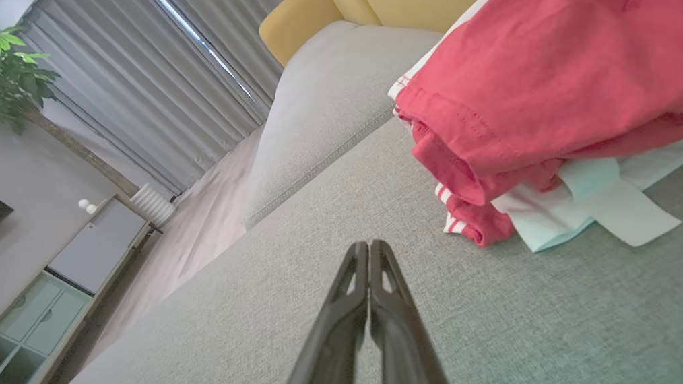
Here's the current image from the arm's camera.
* **the surface at (87, 7) vs the surface at (399, 143) farther:** The surface at (87, 7).
* **the surface at (278, 201) vs the surface at (148, 195) closest:** The surface at (278, 201).
* **distance between the surface at (87, 7) and the surface at (265, 37):** 6.0 ft.
